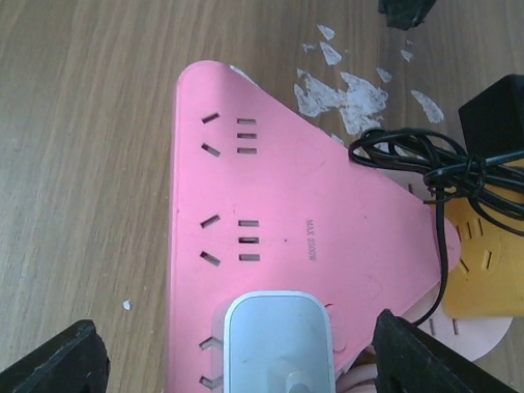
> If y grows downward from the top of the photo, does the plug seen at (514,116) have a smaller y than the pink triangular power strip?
Yes
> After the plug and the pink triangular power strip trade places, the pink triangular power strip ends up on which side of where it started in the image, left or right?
Right
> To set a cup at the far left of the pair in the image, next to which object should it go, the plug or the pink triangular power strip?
The pink triangular power strip
